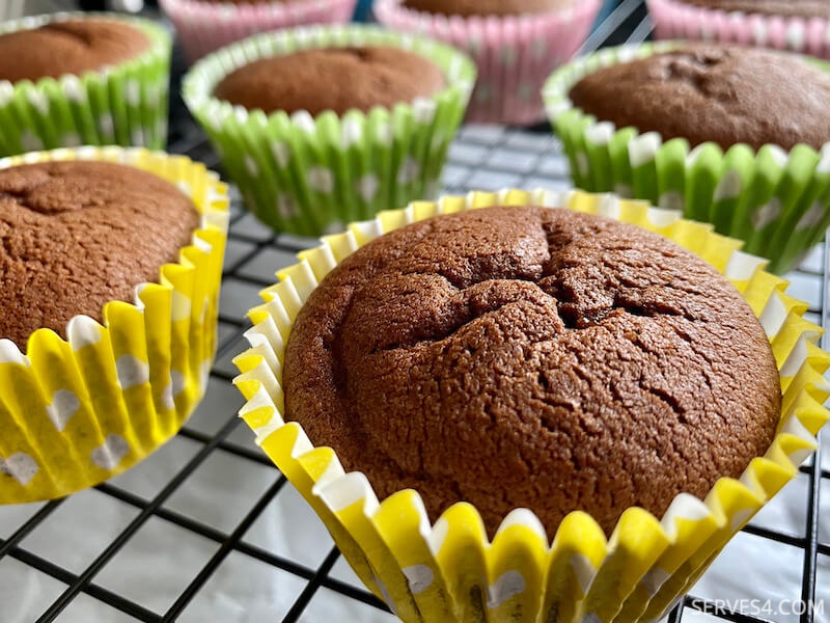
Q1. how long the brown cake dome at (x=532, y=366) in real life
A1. 5.9cm.

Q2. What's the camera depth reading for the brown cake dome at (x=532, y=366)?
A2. 13.1cm.

